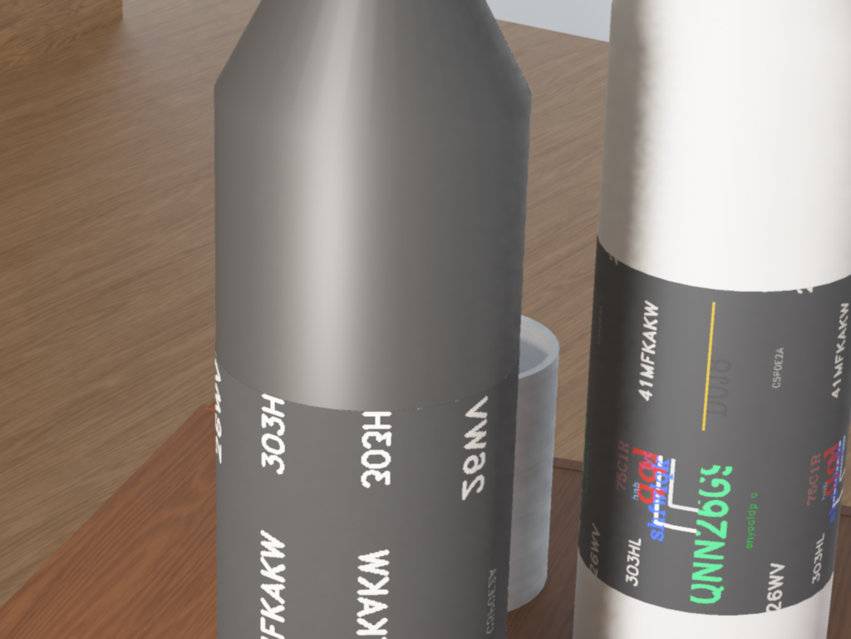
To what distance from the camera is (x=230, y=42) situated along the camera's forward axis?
18.705 ft

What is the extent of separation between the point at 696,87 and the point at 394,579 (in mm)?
175

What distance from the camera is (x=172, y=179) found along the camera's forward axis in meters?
4.79

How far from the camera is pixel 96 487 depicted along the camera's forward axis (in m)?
3.52

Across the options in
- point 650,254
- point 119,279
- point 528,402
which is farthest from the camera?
point 119,279

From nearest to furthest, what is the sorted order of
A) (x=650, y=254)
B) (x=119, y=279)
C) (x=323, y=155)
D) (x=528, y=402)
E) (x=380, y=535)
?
(x=323, y=155), (x=380, y=535), (x=650, y=254), (x=528, y=402), (x=119, y=279)

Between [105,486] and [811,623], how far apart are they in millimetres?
2805

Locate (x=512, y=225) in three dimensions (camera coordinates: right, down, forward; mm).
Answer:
(24, -26, 649)

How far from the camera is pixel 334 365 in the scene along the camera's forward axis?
2.097 ft

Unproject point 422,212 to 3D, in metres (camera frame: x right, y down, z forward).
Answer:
(-0.001, -0.028, 0.624)

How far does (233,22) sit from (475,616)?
17.249 ft

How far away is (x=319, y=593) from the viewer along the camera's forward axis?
0.67 m

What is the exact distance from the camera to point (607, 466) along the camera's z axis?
2.558ft

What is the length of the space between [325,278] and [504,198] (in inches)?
2.11

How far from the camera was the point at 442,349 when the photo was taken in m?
0.64

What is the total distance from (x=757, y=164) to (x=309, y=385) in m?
0.16

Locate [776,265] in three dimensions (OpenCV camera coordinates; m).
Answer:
(0.108, -0.017, 0.729)

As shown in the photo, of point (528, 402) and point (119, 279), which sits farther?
point (119, 279)

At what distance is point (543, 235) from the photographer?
455.2 cm

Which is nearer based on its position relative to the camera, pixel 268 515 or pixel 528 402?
pixel 268 515

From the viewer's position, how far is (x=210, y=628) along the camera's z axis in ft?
2.75

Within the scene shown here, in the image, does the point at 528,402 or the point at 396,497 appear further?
the point at 528,402
